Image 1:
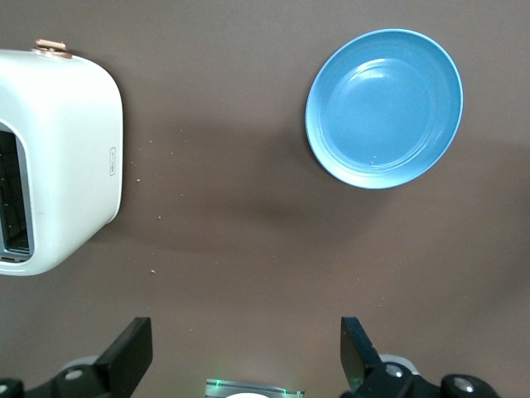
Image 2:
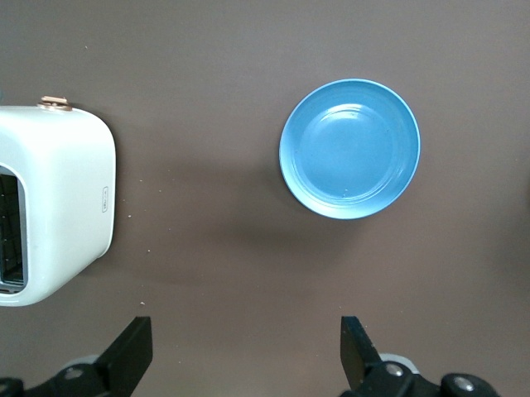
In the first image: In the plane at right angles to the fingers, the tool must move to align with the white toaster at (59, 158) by 7.6 inches to the left and 3.6 inches up.
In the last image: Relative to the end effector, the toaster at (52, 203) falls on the left.
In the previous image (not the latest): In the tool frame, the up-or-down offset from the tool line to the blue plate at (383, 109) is 6.4 inches up.
